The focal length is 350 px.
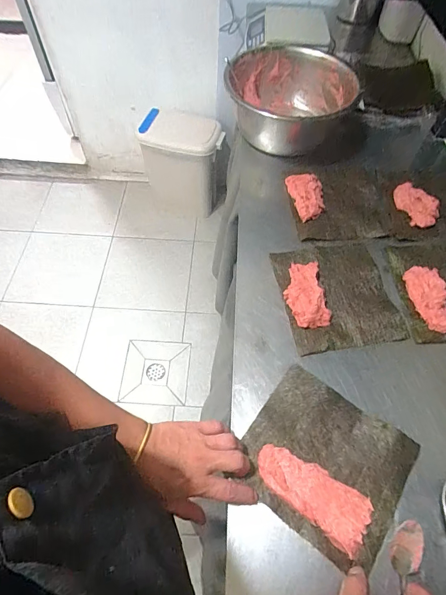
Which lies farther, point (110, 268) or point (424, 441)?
point (110, 268)

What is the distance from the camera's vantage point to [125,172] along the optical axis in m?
1.773

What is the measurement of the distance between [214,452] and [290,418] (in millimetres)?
131

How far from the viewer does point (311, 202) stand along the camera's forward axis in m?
0.696

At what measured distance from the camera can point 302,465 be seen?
1.493 feet

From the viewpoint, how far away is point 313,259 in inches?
25.13

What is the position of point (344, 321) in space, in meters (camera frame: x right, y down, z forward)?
(0.200, 0.039, 0.583)

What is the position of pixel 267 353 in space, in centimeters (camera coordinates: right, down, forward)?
(7.0, 8.7, 55.4)

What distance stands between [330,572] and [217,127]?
144.2cm

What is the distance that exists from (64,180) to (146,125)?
1.931 ft

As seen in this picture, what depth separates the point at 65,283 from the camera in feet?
5.391

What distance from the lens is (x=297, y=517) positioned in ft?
1.439

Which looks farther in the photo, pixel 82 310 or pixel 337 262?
pixel 82 310

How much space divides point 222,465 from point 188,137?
135.7 centimetres

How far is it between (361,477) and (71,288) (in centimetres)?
150.8

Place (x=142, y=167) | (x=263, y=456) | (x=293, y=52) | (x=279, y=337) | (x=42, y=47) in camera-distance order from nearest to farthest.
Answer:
1. (x=263, y=456)
2. (x=279, y=337)
3. (x=293, y=52)
4. (x=42, y=47)
5. (x=142, y=167)

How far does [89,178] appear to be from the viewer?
1.814 metres

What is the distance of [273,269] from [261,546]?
1.344 feet

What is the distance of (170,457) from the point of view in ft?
1.357

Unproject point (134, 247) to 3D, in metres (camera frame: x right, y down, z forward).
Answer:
(-0.421, -0.237, 1.690)

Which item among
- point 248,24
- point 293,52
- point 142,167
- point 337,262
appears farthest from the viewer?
point 142,167

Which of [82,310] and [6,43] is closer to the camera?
[82,310]

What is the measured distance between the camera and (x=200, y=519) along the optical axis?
0.437 metres
